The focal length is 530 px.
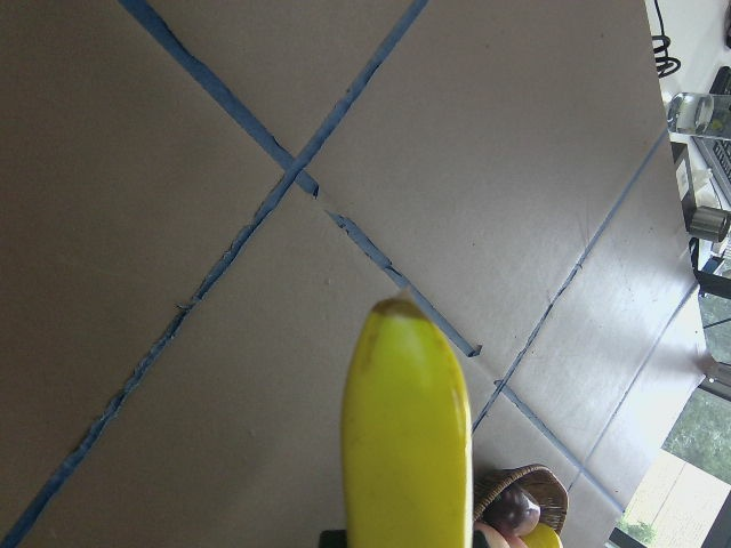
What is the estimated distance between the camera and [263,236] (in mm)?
345

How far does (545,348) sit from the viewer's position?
66.1 cm

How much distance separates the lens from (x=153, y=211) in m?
0.294

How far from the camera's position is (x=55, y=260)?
0.270 meters

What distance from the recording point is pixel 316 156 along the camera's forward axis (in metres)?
0.352

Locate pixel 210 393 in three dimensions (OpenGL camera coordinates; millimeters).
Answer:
(-105, -78, -358)

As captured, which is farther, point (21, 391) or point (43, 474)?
point (43, 474)

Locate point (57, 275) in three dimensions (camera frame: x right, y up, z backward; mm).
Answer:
(-159, 1, -273)

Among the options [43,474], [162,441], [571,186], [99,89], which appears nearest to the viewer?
[99,89]

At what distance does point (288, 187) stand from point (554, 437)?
613 millimetres

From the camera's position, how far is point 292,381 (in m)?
0.404

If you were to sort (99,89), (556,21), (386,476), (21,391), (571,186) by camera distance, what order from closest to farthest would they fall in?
(386,476) → (99,89) → (21,391) → (556,21) → (571,186)

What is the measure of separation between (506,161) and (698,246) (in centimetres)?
76.9

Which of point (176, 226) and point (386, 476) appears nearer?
point (386, 476)

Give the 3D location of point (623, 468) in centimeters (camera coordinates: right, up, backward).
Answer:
(51.4, -38.4, -106.1)

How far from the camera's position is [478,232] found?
49.4 cm

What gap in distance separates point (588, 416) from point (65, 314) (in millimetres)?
781

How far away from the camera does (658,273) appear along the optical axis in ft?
2.748

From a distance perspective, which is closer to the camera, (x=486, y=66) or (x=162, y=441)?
(x=162, y=441)

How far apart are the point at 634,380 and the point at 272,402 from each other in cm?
76.4

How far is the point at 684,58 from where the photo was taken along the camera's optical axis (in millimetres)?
858

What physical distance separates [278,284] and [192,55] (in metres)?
0.152

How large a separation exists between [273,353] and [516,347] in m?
0.333
